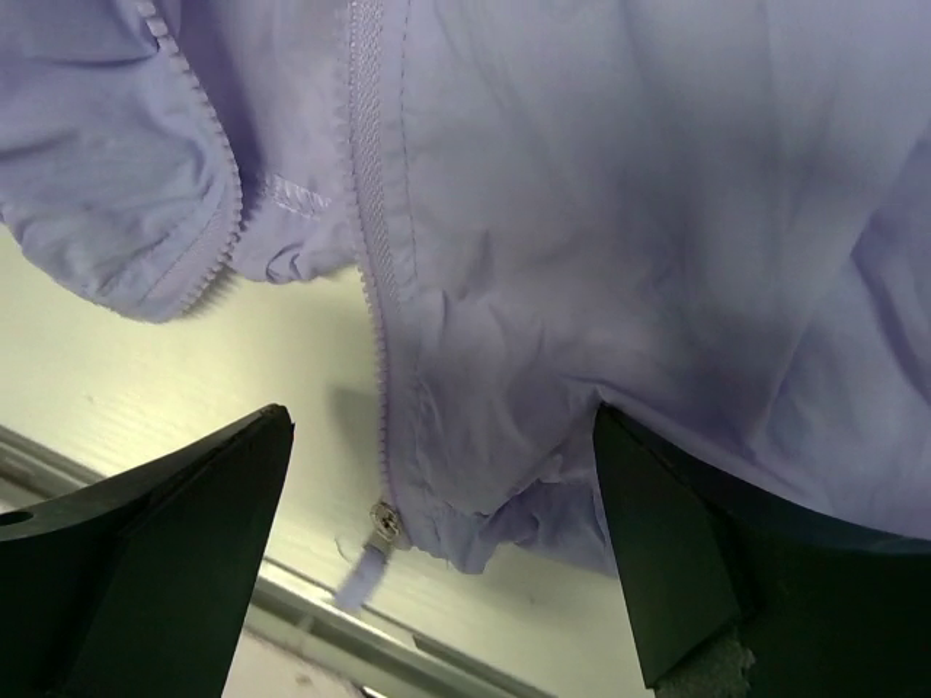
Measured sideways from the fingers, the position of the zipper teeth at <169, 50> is 6.4 centimetres left.
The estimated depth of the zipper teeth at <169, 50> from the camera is 13.2 centimetres.
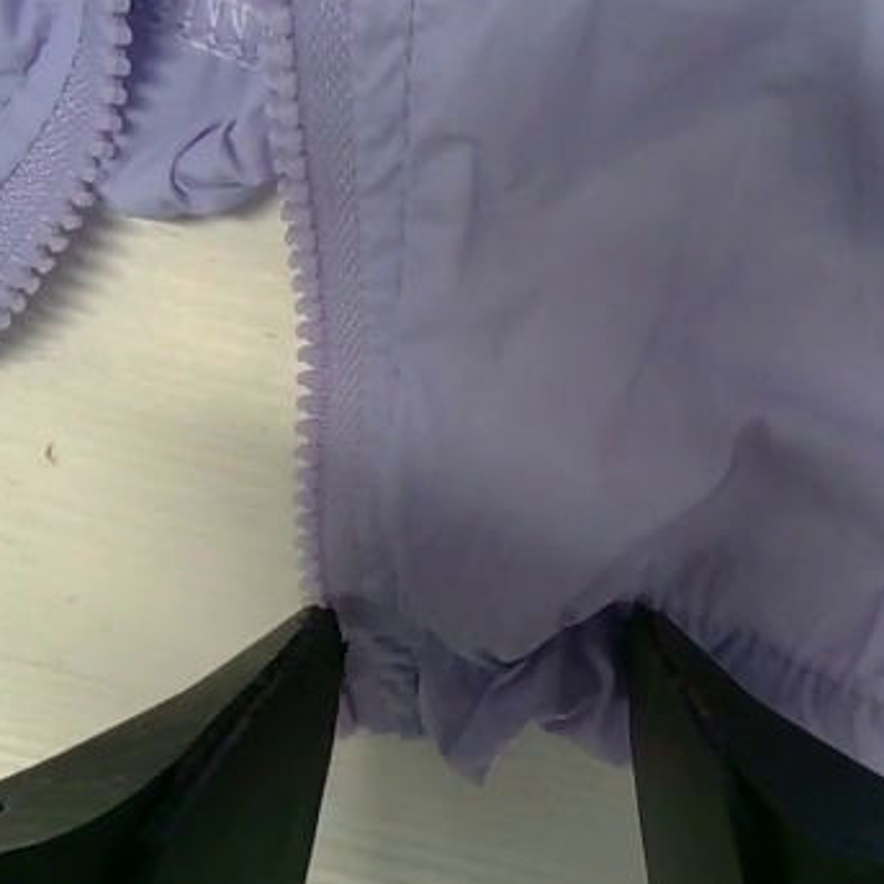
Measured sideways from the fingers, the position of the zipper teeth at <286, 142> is 2.1 centimetres left.
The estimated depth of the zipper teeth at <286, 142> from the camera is 11.4 centimetres.
